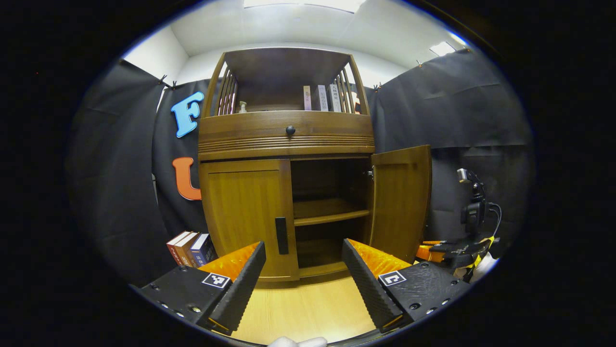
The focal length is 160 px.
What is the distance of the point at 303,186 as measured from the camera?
30.67 inches

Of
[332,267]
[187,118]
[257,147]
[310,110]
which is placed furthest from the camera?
[187,118]

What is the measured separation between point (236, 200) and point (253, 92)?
2.215ft

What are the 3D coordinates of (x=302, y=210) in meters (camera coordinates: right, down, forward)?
(-0.011, 0.141, 0.543)

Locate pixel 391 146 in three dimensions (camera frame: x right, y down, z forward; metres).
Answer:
(0.674, -0.259, 1.049)

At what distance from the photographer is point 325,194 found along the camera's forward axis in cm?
79.7

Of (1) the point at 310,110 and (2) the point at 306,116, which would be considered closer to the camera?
(2) the point at 306,116

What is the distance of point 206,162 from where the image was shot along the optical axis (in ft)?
1.170

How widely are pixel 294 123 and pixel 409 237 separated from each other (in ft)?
1.505

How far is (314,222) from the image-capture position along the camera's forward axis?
42.6 cm

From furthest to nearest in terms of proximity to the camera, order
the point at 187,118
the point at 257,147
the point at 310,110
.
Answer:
the point at 187,118 → the point at 310,110 → the point at 257,147

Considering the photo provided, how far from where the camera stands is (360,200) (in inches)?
21.05

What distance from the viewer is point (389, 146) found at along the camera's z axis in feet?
3.557

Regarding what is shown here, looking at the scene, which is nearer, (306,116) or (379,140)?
(306,116)

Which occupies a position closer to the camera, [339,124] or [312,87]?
[339,124]

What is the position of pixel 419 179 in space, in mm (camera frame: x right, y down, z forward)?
(258, 9, 279)

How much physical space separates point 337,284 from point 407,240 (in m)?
0.383

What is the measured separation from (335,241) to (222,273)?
30.83 inches

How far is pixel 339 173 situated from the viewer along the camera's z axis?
2.462ft

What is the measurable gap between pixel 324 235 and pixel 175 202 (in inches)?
37.07

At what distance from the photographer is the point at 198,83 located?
68.8 centimetres

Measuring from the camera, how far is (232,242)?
388 millimetres

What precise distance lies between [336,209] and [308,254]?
1.047 ft
